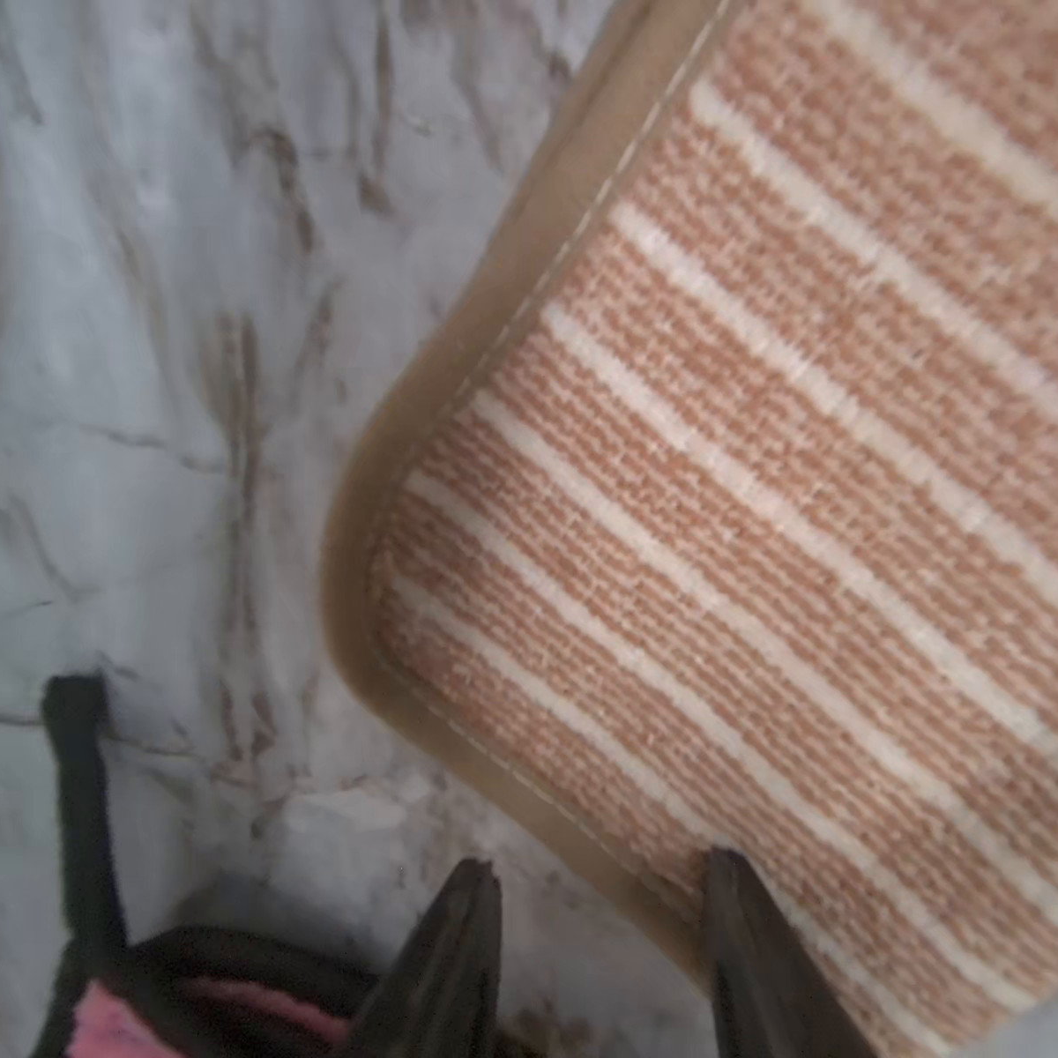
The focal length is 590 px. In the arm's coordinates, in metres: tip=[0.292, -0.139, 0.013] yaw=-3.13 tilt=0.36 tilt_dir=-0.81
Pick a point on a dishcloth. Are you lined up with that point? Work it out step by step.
Dishcloth: at (913, 477)
Going straight down, the gripper lands at: (608, 874)
Gap right in the picture ~ 0.040 m
Gap up in the picture ~ 0.061 m
Picture right, in the arm's axes = (cos(yaw), sin(yaw)) = (cos(-3.13), sin(-3.13)) = (-1.000, -0.012)
Picture up, in the arm's axes = (-sin(yaw), cos(yaw)) = (0.012, -1.000)
Move = gap right * picture right + gap up * picture up = 0.040 * (-1.000, -0.012) + 0.061 * (0.012, -1.000) = (-0.039, -0.061) m
New position = tip + move = (0.292, -0.139) + (-0.039, -0.061) = (0.253, -0.200) m
Length of the move = sqrt((-0.039)**2 + (-0.061)**2) = 0.072 m
Lined up (within 0.02 m)? 0.072 >= 0.02, so no
